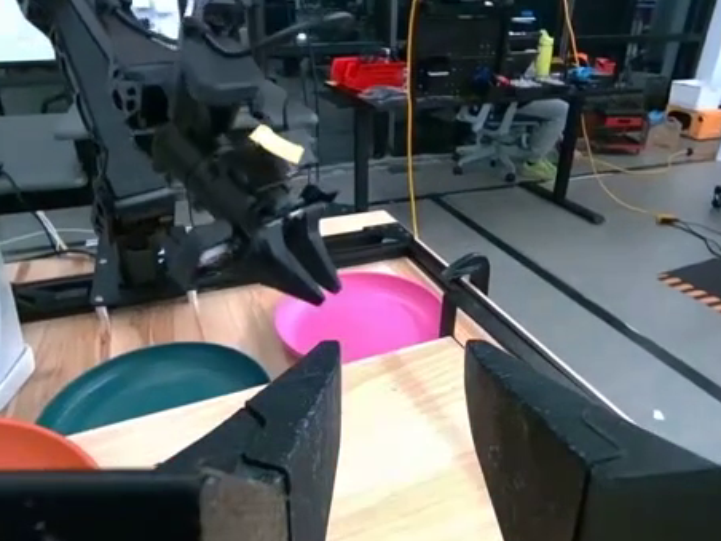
Find the distance between the surface at <201, 425> and the camera. (in feet) 0.9
Quick one: the surface at <600, 90> nearer the lens than the surface at <157, 340>? No.
For this image, is the surface at <345, 208> less than 4 ft away from the camera? No.
How much farther from the camera is the surface at <598, 195> than the surface at <662, 270>? (in feet) 3.3
Can you estimate how far the surface at <598, 195> is from the surface at <345, 208>? (in feet) 6.2
How much is the distance from the surface at <201, 425> to the surface at <600, 90>? (in feet) 10.8
If I drew a straight line from the surface at <157, 340> to the surface at <678, 171>, how long would it be? (in feet) 15.3
